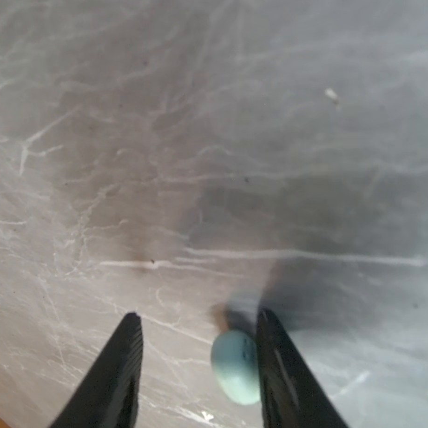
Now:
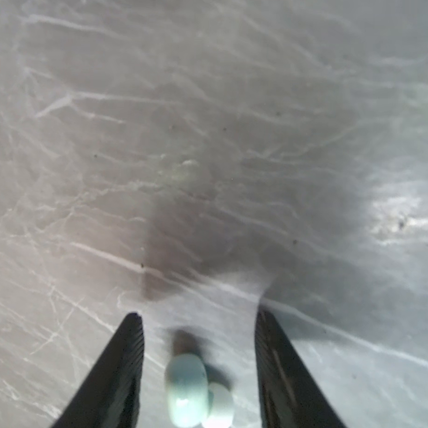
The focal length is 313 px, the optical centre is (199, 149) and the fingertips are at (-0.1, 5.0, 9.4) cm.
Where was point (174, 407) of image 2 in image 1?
[226, 388]
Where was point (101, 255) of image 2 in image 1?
[122, 264]
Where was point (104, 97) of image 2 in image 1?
[40, 134]
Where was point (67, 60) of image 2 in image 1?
[6, 120]
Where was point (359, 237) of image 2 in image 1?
[303, 142]
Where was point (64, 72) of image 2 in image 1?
[11, 131]
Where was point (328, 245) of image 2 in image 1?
[279, 167]
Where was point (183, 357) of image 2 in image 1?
[228, 335]
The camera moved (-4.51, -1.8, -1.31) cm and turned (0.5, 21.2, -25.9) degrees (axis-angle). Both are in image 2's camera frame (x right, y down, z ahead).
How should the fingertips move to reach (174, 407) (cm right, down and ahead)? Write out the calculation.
In image 1: (226, 388)
Lens distortion: small
Without the rotation = (226, 388) rotated by (-0.5, -21.2, 25.9) degrees = (-12, 377)
Parallax in x = -12 - 174 = -186 px
Pixels from centre = -12 - 199 = -211 px
Depth = (focal length × move right - pixels from centre × move ahead) / parallax = (313 × (-4.51) - (-211) × (-1.31)) / (-186) = (-1411.63 - 276.41) / (-186) = -1688.04 / (-186) = 9.1 cm
Right of the camera ≈ -0.7 cm
Down from the camera ≈ 7.0 cm
Offset = (right, down, depth) - fingertips = (-0.7, 7.0, 9.1) - (-0.1, 5.0, 9.4) = (-0.6, 2.0, -0.3) cm
Between the fingers? maybe
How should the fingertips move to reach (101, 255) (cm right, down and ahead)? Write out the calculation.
In image 1: (122, 264)
Lens distortion: small
Without the rotation = (122, 264) rotated by (-0.5, -21.2, 25.9) degrees = (-75, 208)
Parallax in x = -75 - 101 = -176 px
Pixels from centre = -75 - 199 = -274 px
Depth = (focal length × move right - pixels from centre × move ahead) / parallax = (313 × (-4.51) - (-274) × (-1.31)) / (-176) = (-1411.63 - 358.94) / (-176) = -1770.57 / (-176) = 10.1 cm
Right of the camera ≈ -3.1 cm
Down from the camera ≈ 3.2 cm
Offset = (right, down, depth) - fingertips = (-3.1, 3.2, 10.1) - (-0.1, 5.0, 9.4) = (-3.0, -1.8, 0.7) cm
Between the fingers? maybe
